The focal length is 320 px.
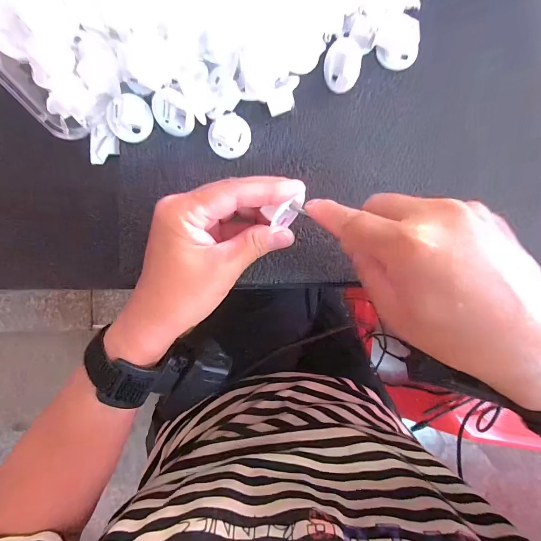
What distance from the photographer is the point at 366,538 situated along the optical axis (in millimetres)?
197

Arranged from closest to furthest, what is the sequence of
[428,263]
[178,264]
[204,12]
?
1. [428,263]
2. [178,264]
3. [204,12]

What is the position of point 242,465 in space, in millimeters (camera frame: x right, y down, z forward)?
(-24, 162, 256)

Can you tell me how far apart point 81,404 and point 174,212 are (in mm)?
152

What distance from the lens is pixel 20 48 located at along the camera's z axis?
20.2 centimetres

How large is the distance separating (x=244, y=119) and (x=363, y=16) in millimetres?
116

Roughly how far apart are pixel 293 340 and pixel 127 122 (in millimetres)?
292

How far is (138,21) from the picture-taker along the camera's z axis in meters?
0.228

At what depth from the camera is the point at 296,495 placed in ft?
0.741

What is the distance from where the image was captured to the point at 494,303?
15.4 cm

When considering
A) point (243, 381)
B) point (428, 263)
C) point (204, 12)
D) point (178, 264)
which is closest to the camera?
point (428, 263)

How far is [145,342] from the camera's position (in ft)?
0.651

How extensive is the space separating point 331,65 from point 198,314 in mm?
221

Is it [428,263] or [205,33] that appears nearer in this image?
[428,263]

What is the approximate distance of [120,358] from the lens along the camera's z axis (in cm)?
19.6

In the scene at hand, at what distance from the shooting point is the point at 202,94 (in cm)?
24.7

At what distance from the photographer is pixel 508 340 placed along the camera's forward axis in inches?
6.07

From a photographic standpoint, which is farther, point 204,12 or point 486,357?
point 204,12

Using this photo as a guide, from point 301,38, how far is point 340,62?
0.035 metres

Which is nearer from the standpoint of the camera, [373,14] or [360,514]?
[360,514]

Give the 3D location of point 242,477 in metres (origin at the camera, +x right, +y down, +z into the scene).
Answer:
(-0.023, 0.163, 0.243)

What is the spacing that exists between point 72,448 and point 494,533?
29.0cm

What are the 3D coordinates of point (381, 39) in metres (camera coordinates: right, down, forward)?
(0.085, -0.180, 0.271)
